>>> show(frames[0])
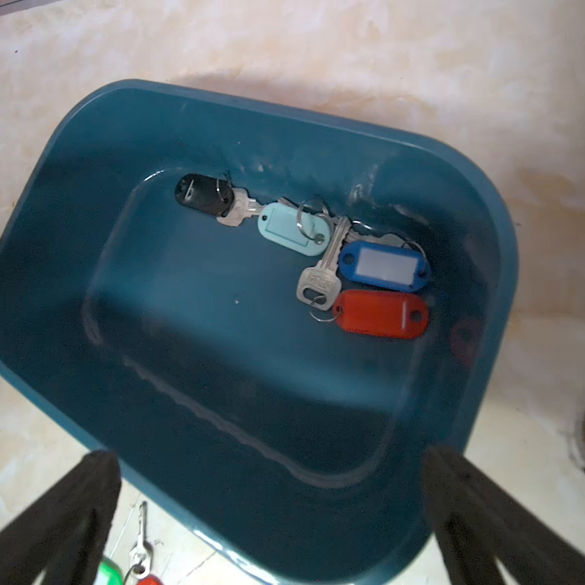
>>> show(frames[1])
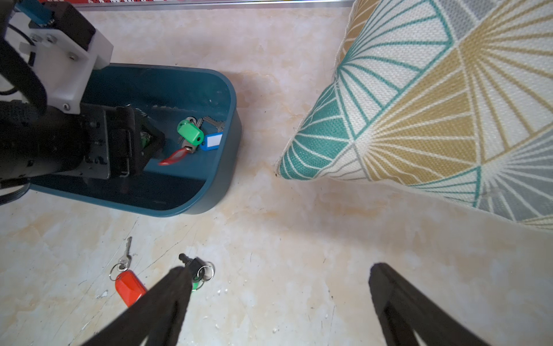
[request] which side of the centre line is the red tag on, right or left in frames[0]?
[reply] Right.
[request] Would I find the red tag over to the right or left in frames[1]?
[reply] Left.
